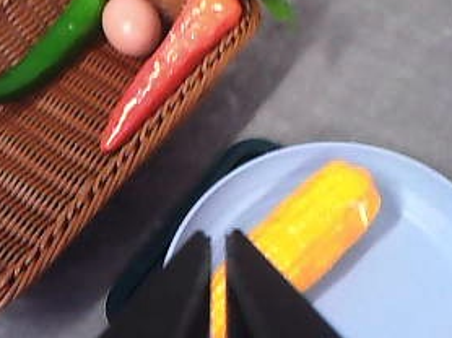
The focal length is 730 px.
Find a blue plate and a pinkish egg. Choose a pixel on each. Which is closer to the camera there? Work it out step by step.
Blue plate: at (413, 306), depth ≈ 42.2 cm
Pinkish egg: at (132, 23), depth ≈ 54.8 cm
Depths: 42.2 < 54.8
Answer: blue plate
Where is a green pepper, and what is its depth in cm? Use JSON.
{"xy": [31, 65], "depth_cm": 55.3}
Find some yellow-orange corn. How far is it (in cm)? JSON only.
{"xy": [308, 229], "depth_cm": 41.1}
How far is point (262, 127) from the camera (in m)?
0.530
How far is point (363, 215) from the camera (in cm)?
42.5
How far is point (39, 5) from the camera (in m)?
0.586
